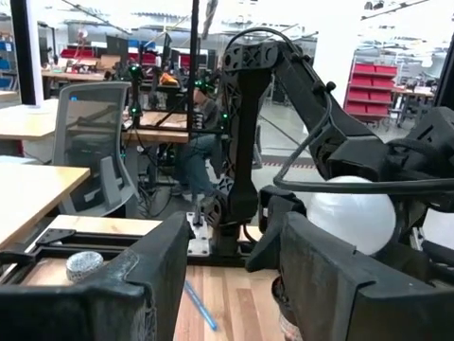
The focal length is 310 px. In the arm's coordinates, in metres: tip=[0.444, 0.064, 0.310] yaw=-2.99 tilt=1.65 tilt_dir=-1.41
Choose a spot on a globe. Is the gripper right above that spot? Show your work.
Globe: pixel (352, 213)
Spot straight below the gripper: below the image
Gap right in the image ≈ 0.102 m
Gap up in the image ≈ 0.117 m
Image right, in the arm's axes = (cos(yaw), sin(yaw)) = (cos(-2.99), sin(-2.99)) = (-0.989, -0.151)
Image up, in the arm's axes = (-sin(yaw), cos(yaw)) = (0.151, -0.989)
Move = gap right × image right + gap up × image up = 0.102 × (-0.989, -0.151) + 0.117 × (0.151, -0.989) = (-0.083, -0.131) m
Goal = tip + move = (0.444, 0.064) + (-0.083, -0.131) = (0.361, -0.067) m
Distance to move = √((-0.083)² + (-0.131)²) = 0.155 m
Lined up (within 0.02 m)? 0.155 ≥ 0.02, so no
